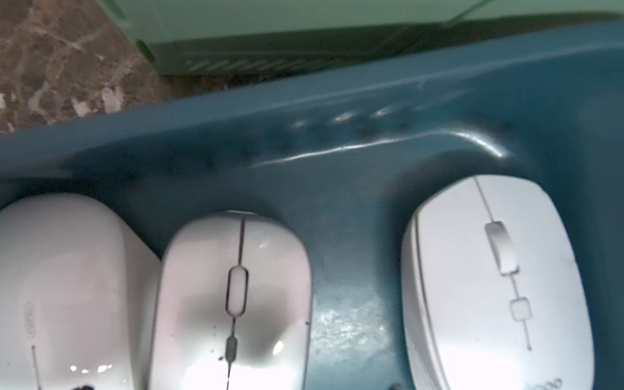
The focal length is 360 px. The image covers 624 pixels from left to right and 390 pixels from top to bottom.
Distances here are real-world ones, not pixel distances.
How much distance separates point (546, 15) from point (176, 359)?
0.134 metres

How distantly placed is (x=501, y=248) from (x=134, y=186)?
134 millimetres

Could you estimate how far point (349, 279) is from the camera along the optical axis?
0.504ft

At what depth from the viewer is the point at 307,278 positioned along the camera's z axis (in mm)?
128

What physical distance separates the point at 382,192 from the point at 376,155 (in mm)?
14

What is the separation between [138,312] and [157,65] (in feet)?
0.268

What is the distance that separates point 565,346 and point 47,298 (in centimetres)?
17.3

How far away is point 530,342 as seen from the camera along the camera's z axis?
140 mm

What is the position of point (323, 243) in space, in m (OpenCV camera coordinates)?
(0.003, 0.019, 0.150)

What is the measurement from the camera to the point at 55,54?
4.77 inches

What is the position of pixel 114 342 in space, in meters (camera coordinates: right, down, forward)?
(-0.065, 0.046, 0.107)

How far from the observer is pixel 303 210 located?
0.146m

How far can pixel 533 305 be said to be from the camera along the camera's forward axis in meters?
0.141

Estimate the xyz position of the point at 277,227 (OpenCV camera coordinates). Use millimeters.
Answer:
(-14, 11, 129)

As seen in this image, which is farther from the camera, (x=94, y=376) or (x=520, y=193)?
(x=520, y=193)

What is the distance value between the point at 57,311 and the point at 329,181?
10.6cm

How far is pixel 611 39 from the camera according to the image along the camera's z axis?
3.67 inches

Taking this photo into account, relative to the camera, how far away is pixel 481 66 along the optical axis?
0.087 m

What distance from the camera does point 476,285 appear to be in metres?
0.139

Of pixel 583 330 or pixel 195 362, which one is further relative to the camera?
pixel 583 330
